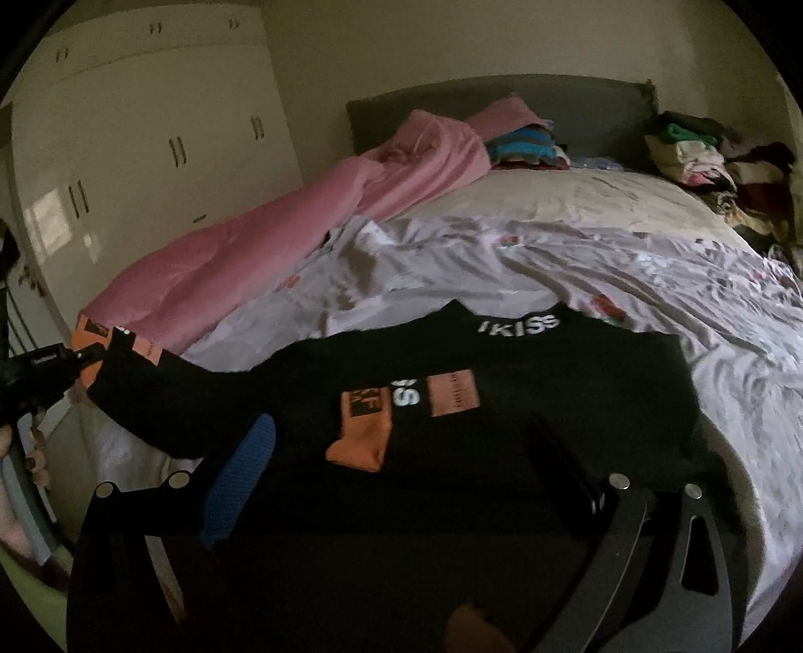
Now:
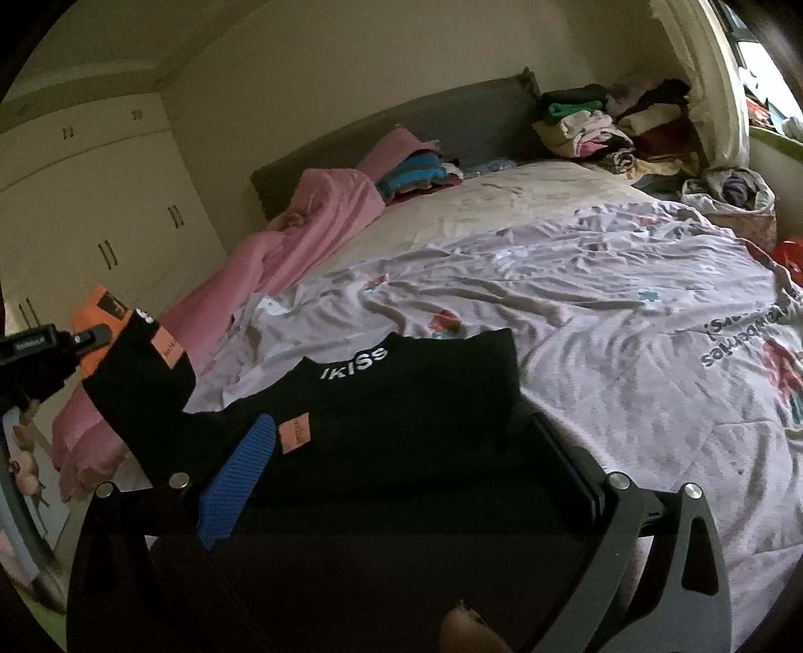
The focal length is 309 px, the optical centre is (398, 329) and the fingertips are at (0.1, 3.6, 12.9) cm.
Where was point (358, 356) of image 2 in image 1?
[530, 317]
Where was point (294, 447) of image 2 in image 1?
[452, 410]
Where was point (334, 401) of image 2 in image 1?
[500, 364]
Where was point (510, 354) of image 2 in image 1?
[683, 362]
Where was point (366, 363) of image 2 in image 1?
[537, 328]
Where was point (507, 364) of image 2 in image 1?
[684, 371]
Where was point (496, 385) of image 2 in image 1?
[678, 389]
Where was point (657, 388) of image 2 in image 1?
[773, 430]
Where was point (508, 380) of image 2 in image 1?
[688, 388]
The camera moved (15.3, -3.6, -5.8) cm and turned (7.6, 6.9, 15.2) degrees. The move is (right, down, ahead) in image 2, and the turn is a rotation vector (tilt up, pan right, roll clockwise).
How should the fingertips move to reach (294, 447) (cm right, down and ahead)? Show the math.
Same point in image 1: (452, 410)
Lens distortion: too large to triangulate
Estimated depth ≈ 30.4 cm
Right of the camera ≈ -11.3 cm
Down from the camera ≈ 12.7 cm
Offset = (right, down, depth) − fingertips = (-11.3, 12.7, 30.4) − (0.1, 3.6, 12.9) = (-11.4, 9.1, 17.5) cm
If I closed now, would that point be between the fingertips? no
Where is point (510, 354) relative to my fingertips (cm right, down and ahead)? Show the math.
Same point in image 1: (683, 362)
Lens distortion: too large to triangulate
Estimated depth ≈ 30.0 cm
Right of the camera ≈ 11.4 cm
Down from the camera ≈ 2.6 cm
Offset = (right, down, depth) − fingertips = (11.4, 2.6, 30.0) − (0.1, 3.6, 12.9) = (11.3, -1.0, 17.1) cm
If I closed now, would that point be between the fingertips? no
